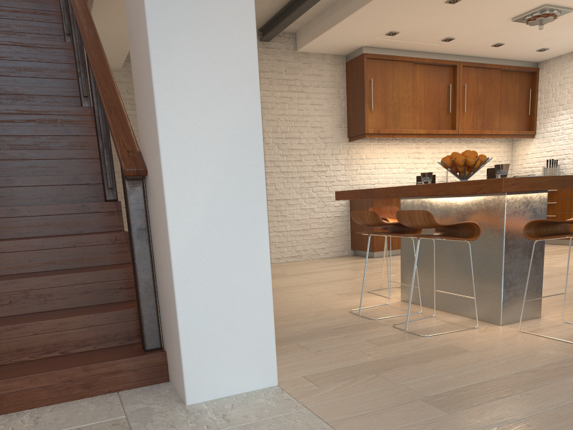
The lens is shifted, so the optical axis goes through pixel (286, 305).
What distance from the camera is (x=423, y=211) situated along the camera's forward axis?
2.89m

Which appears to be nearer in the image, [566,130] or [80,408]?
[80,408]

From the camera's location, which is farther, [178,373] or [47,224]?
[47,224]

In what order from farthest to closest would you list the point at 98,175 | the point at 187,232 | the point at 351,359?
the point at 98,175 → the point at 351,359 → the point at 187,232

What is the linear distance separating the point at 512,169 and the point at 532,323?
20.9ft

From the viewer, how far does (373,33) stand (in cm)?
598

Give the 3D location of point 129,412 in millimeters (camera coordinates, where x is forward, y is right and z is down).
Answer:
(2126, -684, 463)

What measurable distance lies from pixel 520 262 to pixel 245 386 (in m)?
2.00

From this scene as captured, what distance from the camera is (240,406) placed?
2126 millimetres

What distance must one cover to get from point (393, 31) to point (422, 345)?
4.75 m

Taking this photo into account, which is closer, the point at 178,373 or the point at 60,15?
the point at 178,373

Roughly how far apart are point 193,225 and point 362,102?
538cm

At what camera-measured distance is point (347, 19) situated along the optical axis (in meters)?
5.46

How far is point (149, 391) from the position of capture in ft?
7.74

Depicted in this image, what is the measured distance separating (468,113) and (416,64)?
3.78 ft

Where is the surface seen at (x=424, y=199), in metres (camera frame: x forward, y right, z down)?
(3.63, 1.03, -0.79)

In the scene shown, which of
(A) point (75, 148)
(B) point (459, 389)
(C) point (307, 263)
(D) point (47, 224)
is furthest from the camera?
(C) point (307, 263)

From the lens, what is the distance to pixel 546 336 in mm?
2845

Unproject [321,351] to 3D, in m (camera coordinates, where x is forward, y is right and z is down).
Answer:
(2.82, 0.20, 0.27)

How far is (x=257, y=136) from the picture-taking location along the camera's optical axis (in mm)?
2095

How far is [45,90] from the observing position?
395 centimetres

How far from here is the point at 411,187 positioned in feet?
10.3

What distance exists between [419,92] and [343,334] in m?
5.28
